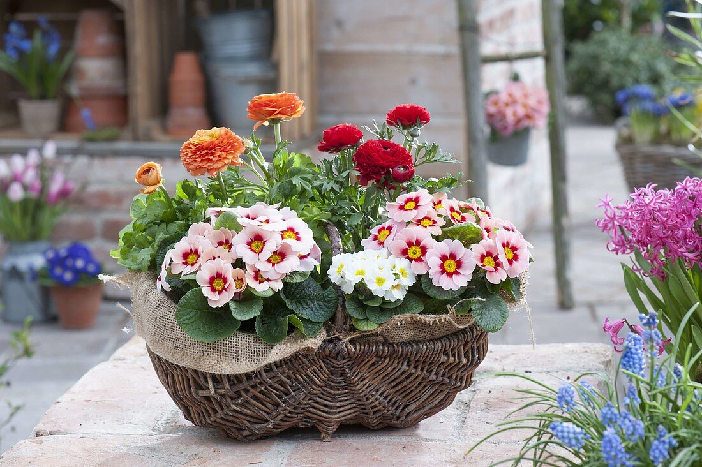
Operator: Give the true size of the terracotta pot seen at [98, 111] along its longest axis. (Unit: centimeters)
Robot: 13 centimetres.
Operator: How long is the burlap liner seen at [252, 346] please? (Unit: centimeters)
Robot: 45 centimetres.
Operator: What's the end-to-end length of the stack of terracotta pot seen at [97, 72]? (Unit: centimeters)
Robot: 24 centimetres.
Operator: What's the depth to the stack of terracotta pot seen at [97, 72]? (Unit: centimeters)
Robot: 288 centimetres.
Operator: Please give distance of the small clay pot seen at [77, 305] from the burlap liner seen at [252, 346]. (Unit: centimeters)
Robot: 119 centimetres.
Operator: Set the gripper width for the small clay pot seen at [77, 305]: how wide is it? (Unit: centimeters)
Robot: 9 centimetres.
